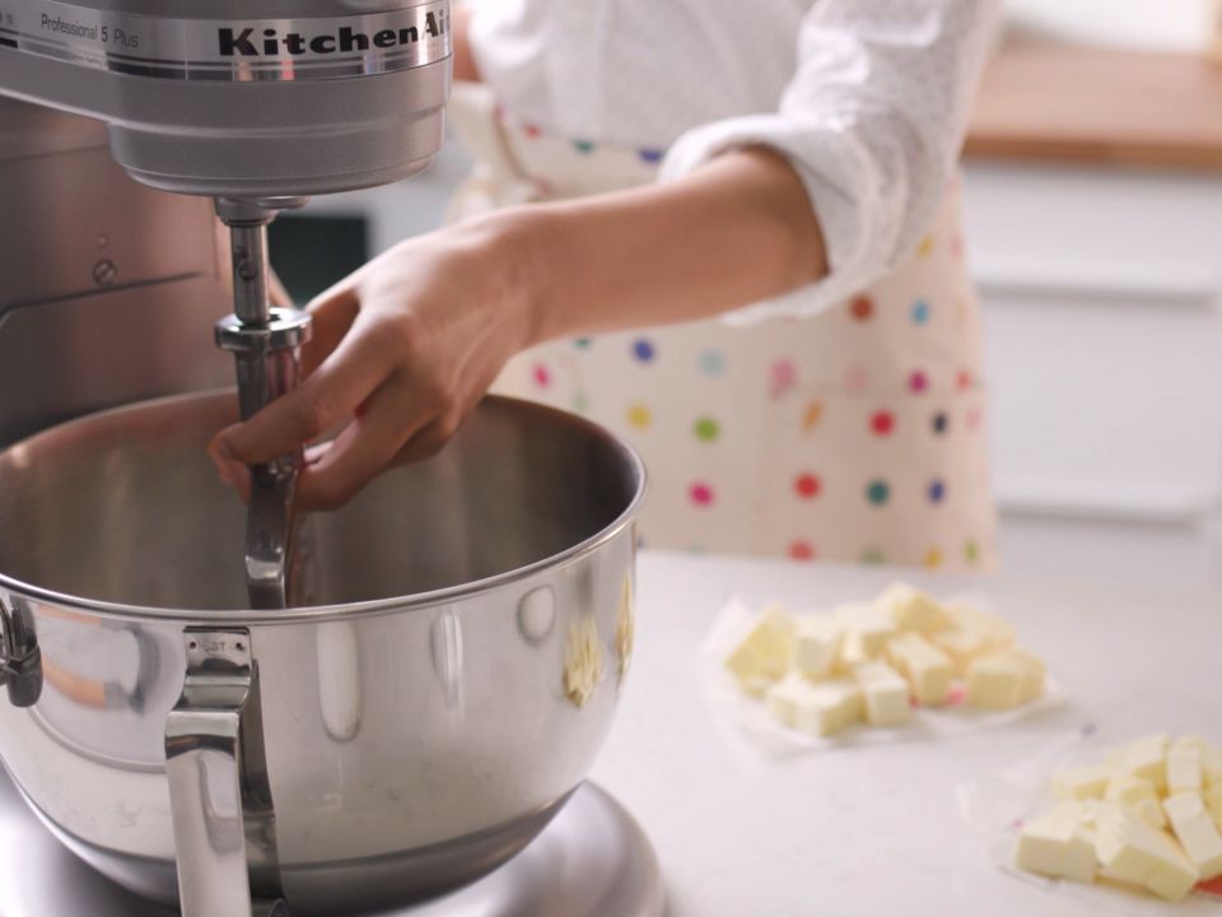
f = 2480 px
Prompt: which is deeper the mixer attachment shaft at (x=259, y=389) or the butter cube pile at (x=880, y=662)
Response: The butter cube pile is the more distant one.

